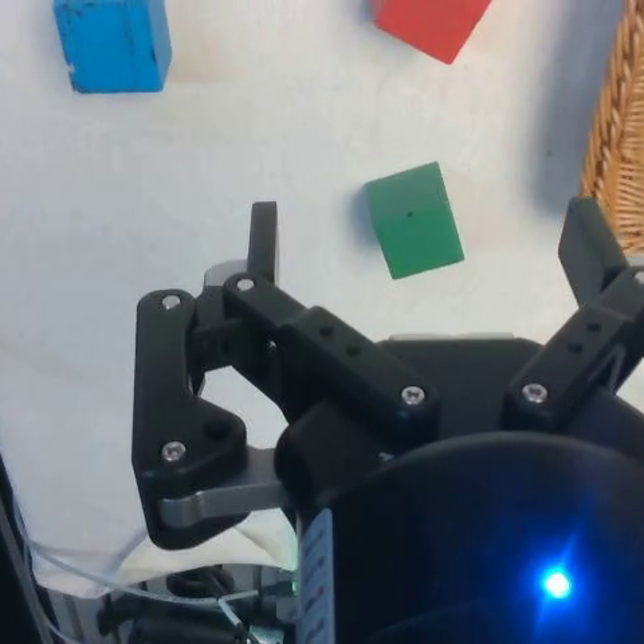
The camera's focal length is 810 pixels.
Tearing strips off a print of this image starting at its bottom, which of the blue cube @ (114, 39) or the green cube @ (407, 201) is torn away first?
The green cube
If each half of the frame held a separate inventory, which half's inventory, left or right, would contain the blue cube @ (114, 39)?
Left
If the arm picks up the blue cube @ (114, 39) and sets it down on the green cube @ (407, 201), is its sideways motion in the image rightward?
Yes
